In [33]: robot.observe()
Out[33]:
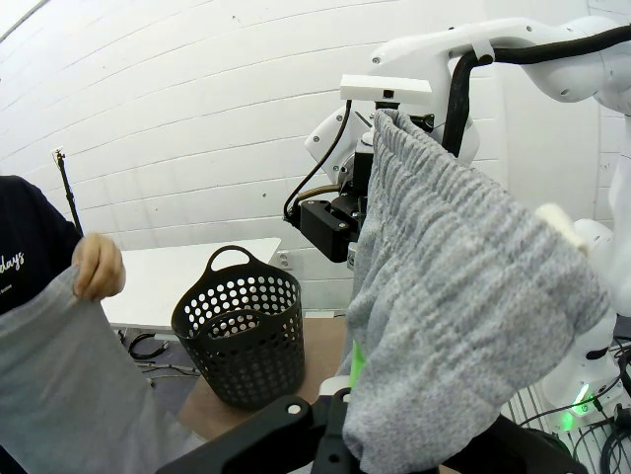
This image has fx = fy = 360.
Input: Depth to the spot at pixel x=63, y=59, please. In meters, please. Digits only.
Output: 1.66
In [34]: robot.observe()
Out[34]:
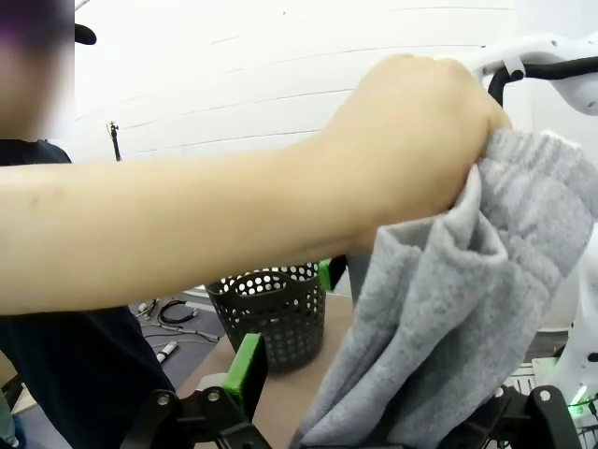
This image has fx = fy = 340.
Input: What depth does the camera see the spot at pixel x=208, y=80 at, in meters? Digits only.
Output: 1.83
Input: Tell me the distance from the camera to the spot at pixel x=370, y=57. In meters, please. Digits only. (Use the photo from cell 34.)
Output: 1.52
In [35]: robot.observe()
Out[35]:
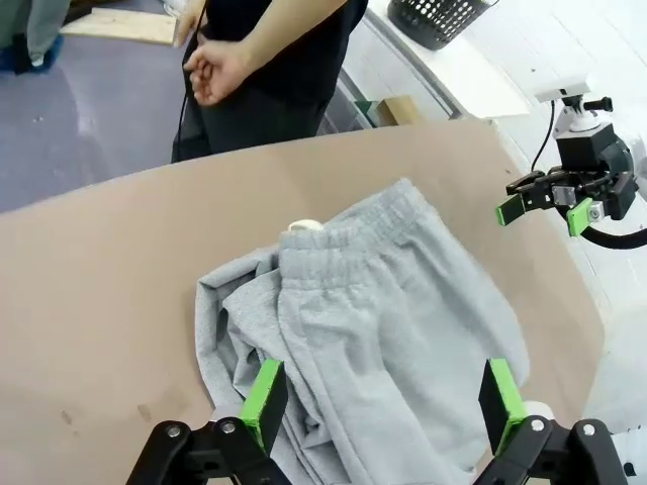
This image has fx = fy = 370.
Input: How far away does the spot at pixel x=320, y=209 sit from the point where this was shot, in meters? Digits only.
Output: 0.37
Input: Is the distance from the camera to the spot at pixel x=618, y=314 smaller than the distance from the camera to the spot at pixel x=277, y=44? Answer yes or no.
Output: no
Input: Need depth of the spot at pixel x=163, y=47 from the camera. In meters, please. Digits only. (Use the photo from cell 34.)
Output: 1.83
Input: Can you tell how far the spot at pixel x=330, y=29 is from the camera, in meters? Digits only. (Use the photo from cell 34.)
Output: 1.52
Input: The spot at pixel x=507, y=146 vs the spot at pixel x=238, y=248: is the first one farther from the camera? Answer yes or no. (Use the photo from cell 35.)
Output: yes
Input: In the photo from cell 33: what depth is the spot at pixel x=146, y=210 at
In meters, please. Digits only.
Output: 1.99
